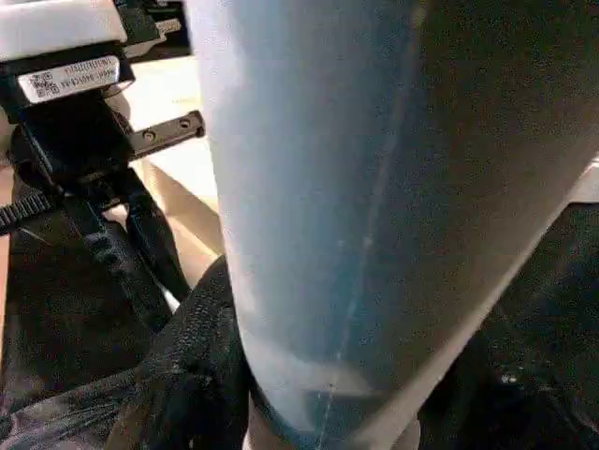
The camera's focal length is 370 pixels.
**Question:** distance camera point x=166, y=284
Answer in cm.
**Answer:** about 22.5 cm

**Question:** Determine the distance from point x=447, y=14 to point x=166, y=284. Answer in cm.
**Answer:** about 22.1 cm

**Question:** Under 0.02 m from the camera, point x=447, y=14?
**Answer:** nope

